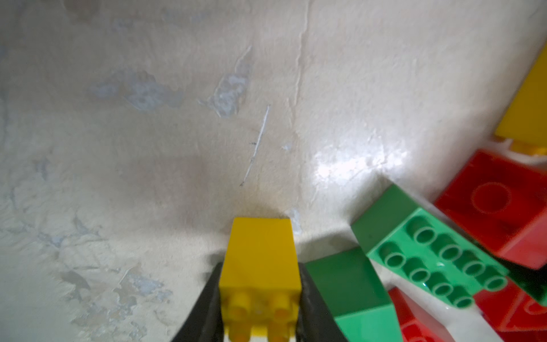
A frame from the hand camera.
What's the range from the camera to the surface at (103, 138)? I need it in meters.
Approximately 0.093 meters

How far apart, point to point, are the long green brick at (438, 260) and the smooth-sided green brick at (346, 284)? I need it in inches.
Approximately 1.7 inches

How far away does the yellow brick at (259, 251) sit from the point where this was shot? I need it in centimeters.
Approximately 8.6 centimeters

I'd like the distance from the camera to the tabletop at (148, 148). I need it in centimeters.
Approximately 9.4 centimeters

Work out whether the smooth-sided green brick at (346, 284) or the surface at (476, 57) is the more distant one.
The smooth-sided green brick at (346, 284)

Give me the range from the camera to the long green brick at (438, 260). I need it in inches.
Approximately 3.6 inches

